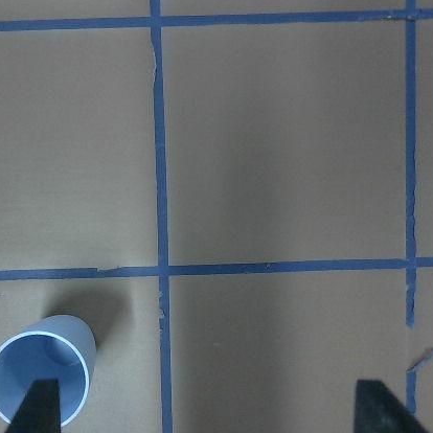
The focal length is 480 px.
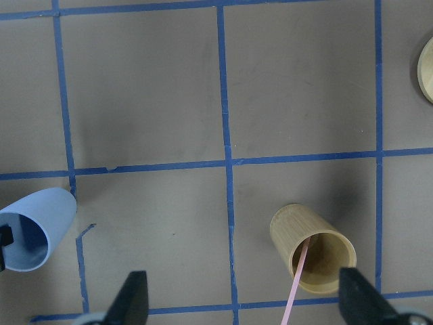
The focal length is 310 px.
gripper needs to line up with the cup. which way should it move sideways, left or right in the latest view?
left
